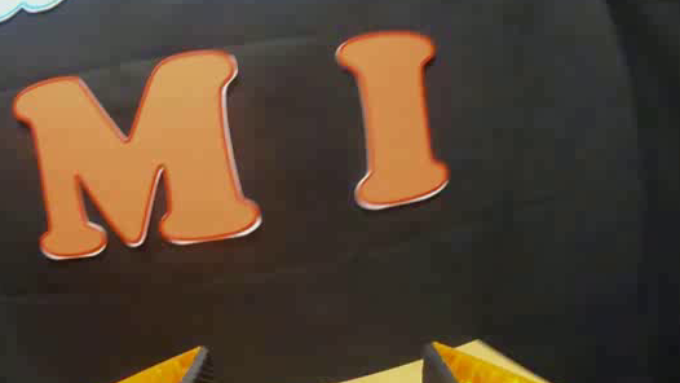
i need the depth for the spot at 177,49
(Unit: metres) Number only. 0.554
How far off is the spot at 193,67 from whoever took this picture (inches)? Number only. 21.6
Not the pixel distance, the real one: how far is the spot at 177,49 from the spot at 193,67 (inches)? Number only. 2.0
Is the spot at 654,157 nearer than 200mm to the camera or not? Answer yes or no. no
